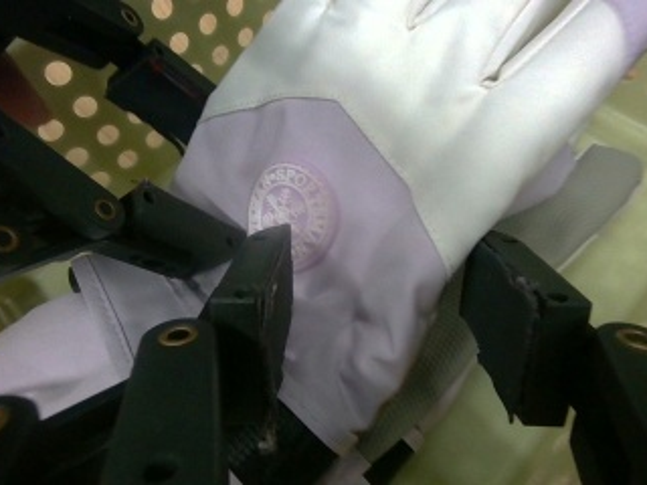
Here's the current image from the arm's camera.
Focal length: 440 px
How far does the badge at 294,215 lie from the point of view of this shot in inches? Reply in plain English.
Somewhere near 3.9 in.
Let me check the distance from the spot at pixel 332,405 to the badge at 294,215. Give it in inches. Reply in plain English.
That's roughly 1.6 in.
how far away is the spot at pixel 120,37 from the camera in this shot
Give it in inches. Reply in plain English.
Roughly 5.0 in from the viewpoint.
